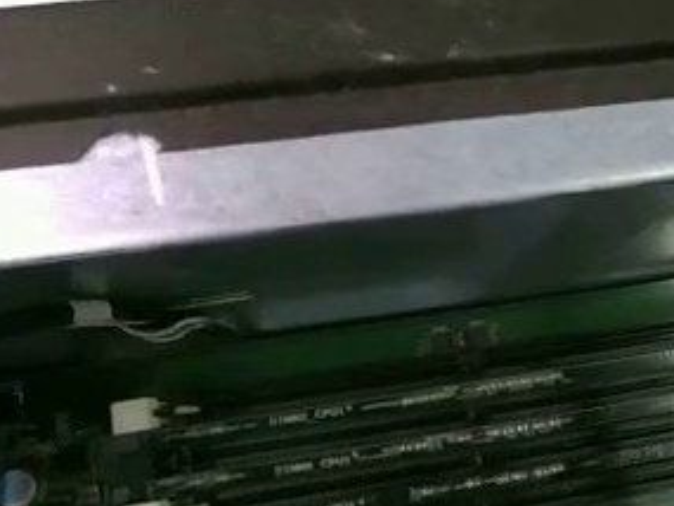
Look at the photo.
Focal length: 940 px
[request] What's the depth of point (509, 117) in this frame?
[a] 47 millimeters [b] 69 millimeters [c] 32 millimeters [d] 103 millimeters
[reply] b
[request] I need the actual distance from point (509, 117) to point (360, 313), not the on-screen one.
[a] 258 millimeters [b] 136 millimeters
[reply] b
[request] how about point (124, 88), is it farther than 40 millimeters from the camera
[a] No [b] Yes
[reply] b
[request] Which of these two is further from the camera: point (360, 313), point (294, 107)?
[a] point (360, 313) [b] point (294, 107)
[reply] a
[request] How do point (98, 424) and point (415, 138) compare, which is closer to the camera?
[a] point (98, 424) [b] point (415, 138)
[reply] b
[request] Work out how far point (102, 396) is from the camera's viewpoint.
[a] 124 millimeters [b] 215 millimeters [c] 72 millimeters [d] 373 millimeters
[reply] b
